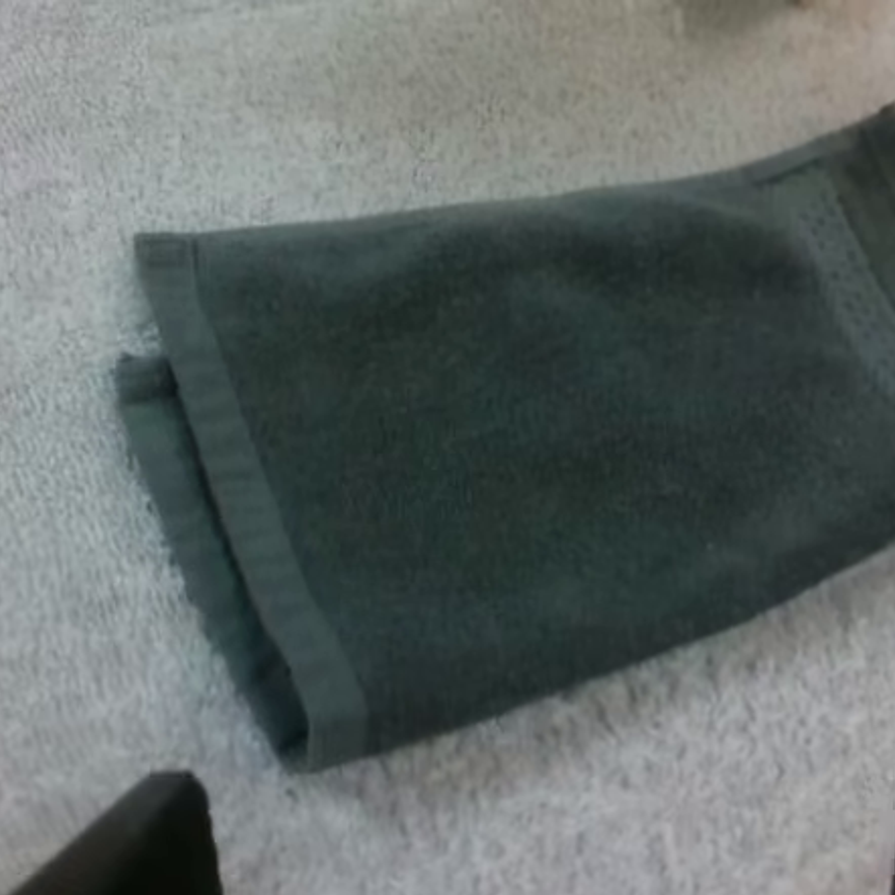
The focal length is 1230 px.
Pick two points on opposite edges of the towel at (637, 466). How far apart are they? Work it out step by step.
Real span ≈ 14.1 cm
Endpoints: (548, 198), (695, 638)
Apparent span = √((695 − 548)² + (638 − 198)²) = 464 px
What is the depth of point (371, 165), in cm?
35.8
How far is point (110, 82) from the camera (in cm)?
33.6
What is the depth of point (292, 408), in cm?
32.0
